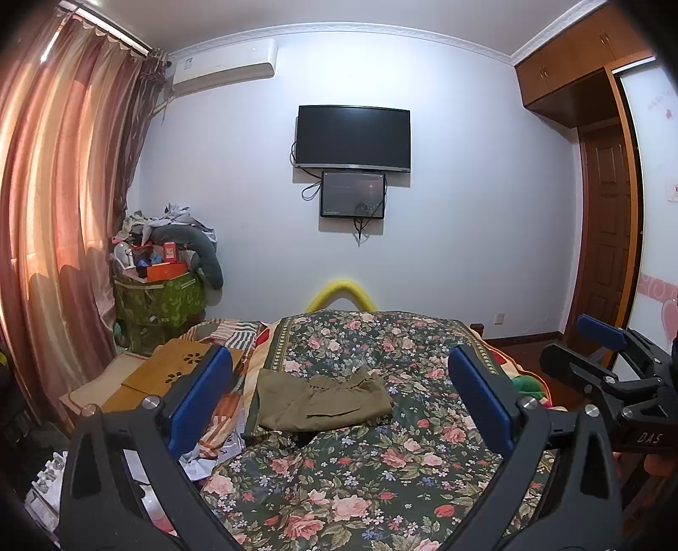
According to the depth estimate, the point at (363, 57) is 1.39 m from the camera.
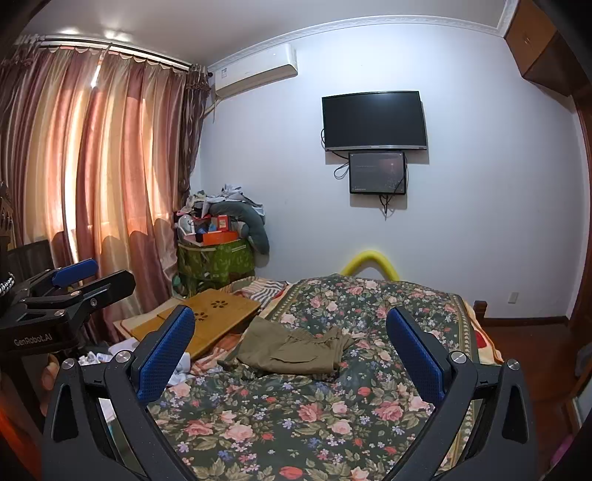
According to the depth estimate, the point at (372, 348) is 0.54 m from the camera.
